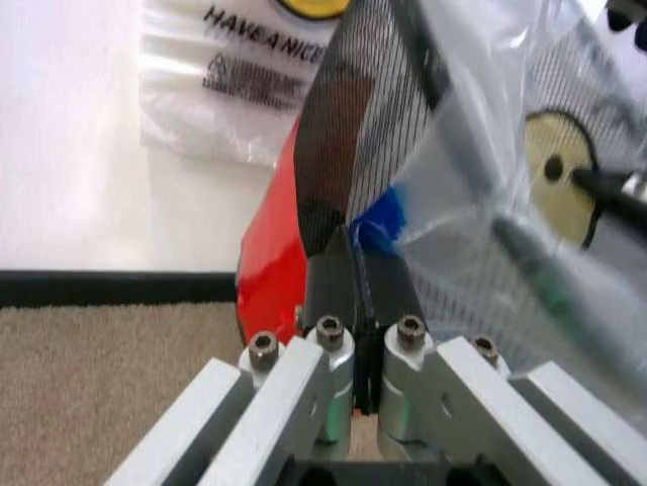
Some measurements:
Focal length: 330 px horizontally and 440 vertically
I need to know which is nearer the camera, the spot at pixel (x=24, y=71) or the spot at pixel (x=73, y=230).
the spot at pixel (x=24, y=71)
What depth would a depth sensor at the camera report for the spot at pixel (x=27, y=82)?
about 40.0 centimetres
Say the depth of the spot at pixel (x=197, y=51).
about 42.4 centimetres
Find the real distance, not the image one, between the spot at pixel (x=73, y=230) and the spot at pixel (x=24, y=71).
about 15.6 centimetres
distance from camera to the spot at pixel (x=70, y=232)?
about 45.7 centimetres
